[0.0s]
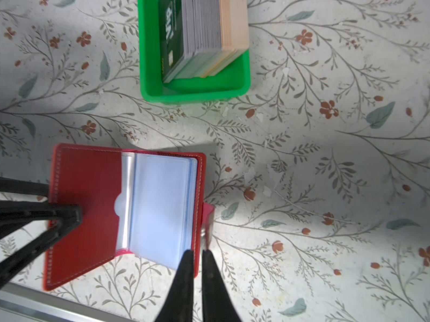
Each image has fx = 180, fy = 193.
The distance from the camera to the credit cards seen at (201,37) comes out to 14.7 cm.
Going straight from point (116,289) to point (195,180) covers 14.6 cm.
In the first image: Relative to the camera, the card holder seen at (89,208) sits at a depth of 14.7 cm.
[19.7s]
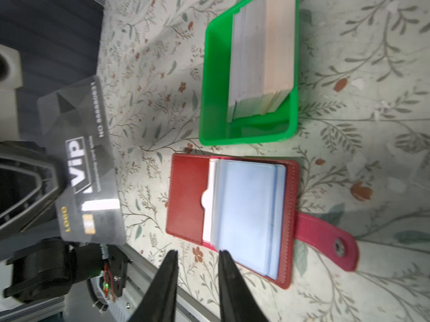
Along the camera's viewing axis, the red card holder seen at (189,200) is 23.2 cm out.
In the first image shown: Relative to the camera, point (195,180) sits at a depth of 16.5 cm.
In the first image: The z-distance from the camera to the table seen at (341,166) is 19.6 cm.
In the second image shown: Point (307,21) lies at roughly 17.4 cm from the camera.
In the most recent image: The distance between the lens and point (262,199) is 17.7 cm.
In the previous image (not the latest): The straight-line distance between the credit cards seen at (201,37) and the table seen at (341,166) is 17.9 cm.
